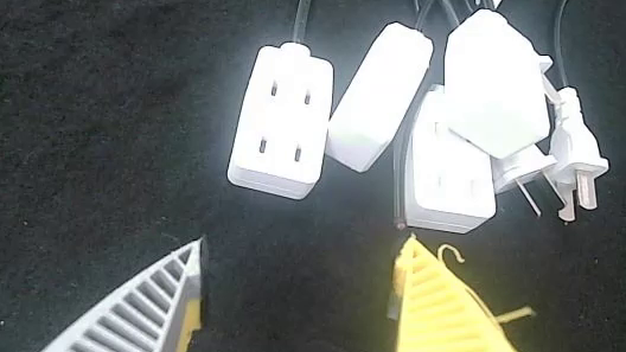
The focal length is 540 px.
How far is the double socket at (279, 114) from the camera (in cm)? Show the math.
Real size: about 2.9 cm
Edge pixels: (242, 106), (328, 125)
Apparent size = sqrt((328 - 242)^2 + (125 - 106)^2) = 88 px
Depth = focal length * real size / apparent size = 540 * 2.9 / 88 = 17.8 cm
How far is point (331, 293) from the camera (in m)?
0.184
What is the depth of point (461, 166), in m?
0.184
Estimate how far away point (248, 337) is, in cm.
17.5
